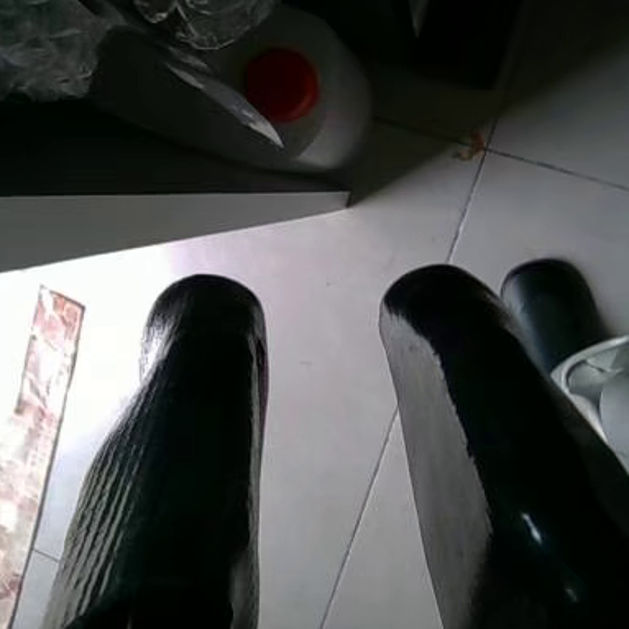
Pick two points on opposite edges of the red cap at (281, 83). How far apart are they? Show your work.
True size: about 4.6 cm
Endpoints: (255, 57), (309, 111)
Size in the image = sqrt((309 - 255)^2 + (111 - 57)^2) = 76 px
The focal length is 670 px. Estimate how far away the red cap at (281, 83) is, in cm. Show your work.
Depth = focal length * true size / size in the image = 670 * 4.6 / 76 = 40.6 cm
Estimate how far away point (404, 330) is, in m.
0.094
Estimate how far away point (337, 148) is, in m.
0.515
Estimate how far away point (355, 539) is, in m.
0.685
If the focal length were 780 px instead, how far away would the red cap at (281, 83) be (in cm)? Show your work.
Depth = focal length * true size / size in the image = 780 * 4.6 / 76 = 47.2 cm
